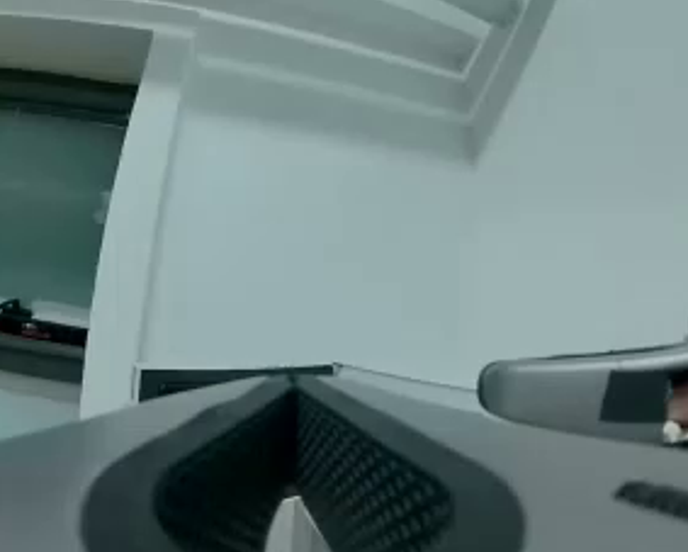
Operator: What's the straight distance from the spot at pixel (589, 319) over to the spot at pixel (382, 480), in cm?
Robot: 90.9 centimetres.
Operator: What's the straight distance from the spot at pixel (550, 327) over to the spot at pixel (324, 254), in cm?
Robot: 59.6 centimetres.
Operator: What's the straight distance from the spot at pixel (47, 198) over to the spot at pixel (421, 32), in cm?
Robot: 138.3 centimetres.
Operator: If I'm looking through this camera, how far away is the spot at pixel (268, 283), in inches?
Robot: 33.9 inches.
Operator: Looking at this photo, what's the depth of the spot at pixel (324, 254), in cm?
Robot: 93.9 centimetres.
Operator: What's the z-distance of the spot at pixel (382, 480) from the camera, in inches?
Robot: 3.0 inches.
